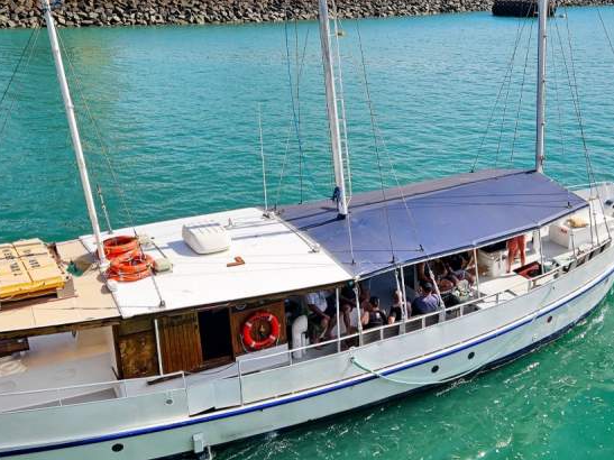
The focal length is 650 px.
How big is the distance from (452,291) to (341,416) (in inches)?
154

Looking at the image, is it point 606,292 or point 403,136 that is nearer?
point 606,292

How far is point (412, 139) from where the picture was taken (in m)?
36.3

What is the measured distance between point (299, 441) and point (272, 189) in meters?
16.5

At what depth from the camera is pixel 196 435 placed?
12877 mm

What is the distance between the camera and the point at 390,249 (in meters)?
14.4

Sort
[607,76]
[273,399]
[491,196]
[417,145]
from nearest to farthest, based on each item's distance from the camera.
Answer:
1. [273,399]
2. [491,196]
3. [417,145]
4. [607,76]

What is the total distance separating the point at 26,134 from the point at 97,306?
91.9 feet

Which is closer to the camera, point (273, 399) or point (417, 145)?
point (273, 399)

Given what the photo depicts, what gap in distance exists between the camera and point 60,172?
3008 centimetres

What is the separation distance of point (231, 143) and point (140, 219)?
1137 cm

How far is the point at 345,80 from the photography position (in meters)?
54.5

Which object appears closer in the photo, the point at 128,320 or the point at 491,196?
the point at 128,320

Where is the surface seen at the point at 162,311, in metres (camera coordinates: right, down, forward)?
(-2.69, 1.50, 11.94)

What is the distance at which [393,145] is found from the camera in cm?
3532

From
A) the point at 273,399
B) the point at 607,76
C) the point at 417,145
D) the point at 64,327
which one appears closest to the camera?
the point at 64,327

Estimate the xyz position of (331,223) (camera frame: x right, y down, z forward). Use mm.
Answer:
(584, -154, 15481)

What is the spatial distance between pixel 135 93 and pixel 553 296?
123 feet

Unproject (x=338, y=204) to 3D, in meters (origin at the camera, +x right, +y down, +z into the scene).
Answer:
(0.77, -0.63, 15.93)

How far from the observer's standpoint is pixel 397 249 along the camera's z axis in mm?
14484

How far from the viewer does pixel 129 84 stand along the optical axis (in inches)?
1961

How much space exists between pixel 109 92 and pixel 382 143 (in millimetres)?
22703

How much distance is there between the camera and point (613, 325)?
61.7ft
